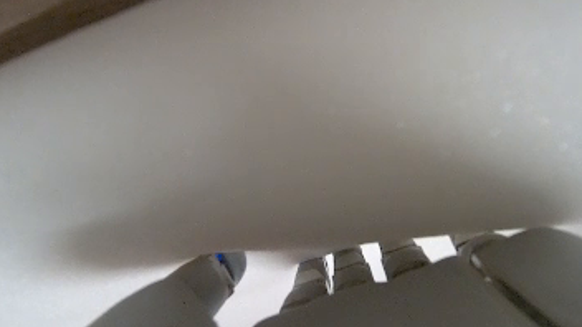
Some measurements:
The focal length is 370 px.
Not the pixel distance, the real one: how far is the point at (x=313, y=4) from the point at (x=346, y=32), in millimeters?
7mm
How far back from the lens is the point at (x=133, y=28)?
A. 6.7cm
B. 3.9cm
A. 6.7cm
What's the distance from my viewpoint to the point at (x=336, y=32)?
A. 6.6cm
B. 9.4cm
A. 6.6cm
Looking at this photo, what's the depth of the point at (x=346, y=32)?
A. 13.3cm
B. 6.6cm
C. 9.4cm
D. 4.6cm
B. 6.6cm
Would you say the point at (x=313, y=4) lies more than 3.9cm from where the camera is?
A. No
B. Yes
B. Yes
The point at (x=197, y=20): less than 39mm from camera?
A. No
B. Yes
A. No
